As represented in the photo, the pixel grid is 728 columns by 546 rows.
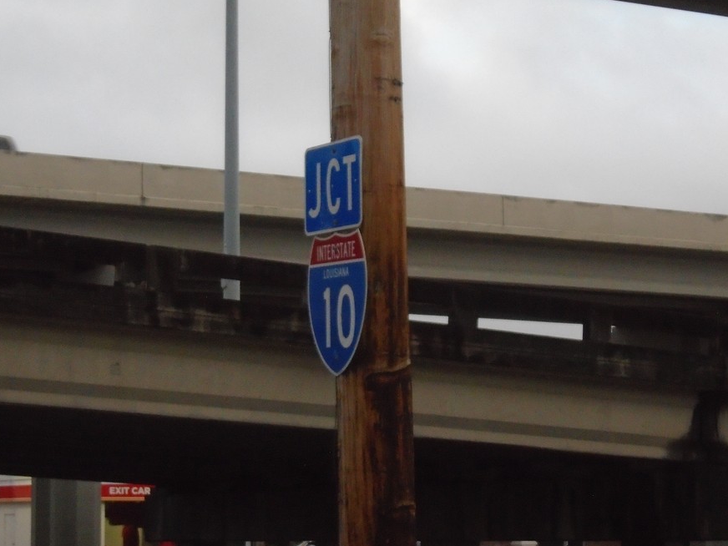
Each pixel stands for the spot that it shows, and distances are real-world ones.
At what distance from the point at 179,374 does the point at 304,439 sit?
2877mm

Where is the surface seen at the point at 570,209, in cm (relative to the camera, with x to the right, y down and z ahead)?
(530, -162, 3631)

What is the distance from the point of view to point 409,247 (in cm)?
3383

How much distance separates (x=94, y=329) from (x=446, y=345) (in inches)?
183

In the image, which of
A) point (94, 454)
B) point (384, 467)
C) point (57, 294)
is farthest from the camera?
point (94, 454)

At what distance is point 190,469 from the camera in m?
23.8

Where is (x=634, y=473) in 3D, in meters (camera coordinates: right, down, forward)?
(4.26, 3.15, 22.18)

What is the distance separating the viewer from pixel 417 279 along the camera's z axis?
17.9 m

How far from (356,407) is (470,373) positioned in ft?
38.5

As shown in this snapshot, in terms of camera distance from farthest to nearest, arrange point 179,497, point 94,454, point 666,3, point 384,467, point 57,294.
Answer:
point 179,497
point 94,454
point 57,294
point 666,3
point 384,467

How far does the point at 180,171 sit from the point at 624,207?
12.2 m

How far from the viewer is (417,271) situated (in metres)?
34.5

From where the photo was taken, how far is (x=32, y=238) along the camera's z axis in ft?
49.8

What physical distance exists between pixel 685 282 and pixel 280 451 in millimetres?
20394

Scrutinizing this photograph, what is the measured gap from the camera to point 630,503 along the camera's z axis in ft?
74.4

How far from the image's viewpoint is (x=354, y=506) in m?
6.70

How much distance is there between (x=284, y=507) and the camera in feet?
84.8

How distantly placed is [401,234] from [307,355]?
10107 mm

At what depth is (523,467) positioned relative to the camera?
2243 centimetres

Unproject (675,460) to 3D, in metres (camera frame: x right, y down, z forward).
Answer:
(4.57, 2.75, 20.71)

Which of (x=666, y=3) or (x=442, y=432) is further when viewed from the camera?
(x=442, y=432)

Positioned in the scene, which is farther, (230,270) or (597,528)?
(597,528)

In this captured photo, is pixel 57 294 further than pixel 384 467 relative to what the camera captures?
Yes
